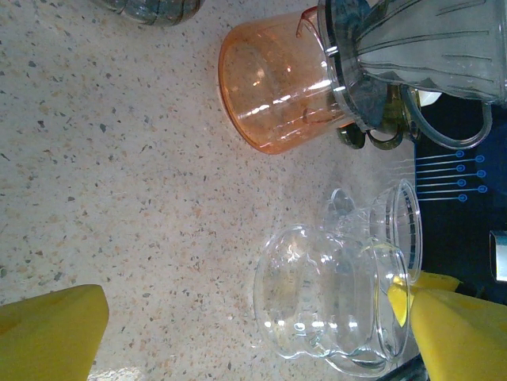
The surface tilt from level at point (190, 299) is 0 degrees.
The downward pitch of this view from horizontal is 39 degrees.
